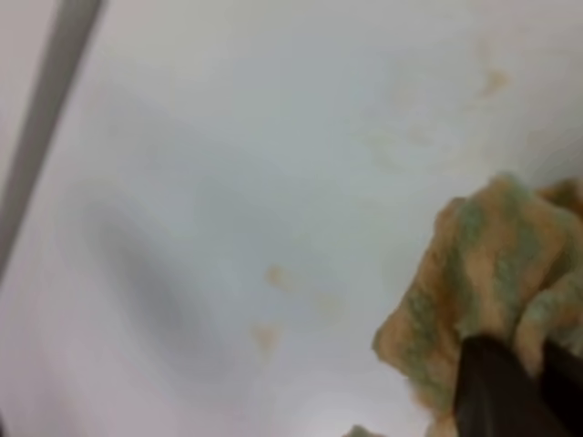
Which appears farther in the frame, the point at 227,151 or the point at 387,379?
the point at 227,151

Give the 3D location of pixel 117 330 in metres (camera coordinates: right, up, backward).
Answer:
(-0.103, -0.060, -0.350)

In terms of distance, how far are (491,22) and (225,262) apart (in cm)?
15.6

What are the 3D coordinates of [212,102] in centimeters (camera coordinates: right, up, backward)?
(-3.6, 6.9, -28.8)

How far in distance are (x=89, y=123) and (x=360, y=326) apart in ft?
0.780

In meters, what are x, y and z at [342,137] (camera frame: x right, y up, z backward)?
(0.026, 0.041, -0.235)

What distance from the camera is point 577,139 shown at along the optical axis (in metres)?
0.177

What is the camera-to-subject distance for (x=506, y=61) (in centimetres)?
19.4

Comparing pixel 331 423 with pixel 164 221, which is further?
pixel 164 221

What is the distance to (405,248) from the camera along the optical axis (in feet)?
0.697

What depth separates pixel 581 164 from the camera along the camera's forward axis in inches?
6.93

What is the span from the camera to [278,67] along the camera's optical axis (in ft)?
0.855

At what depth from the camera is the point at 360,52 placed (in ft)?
0.760

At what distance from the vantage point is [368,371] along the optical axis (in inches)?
8.69

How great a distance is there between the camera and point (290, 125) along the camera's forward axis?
25.4 cm

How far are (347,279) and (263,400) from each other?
73mm

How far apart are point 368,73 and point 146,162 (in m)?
0.150

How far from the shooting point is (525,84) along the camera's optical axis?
0.620 feet

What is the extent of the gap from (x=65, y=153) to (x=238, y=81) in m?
0.168

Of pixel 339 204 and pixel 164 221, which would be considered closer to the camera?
pixel 339 204

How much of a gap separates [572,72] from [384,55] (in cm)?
7.1
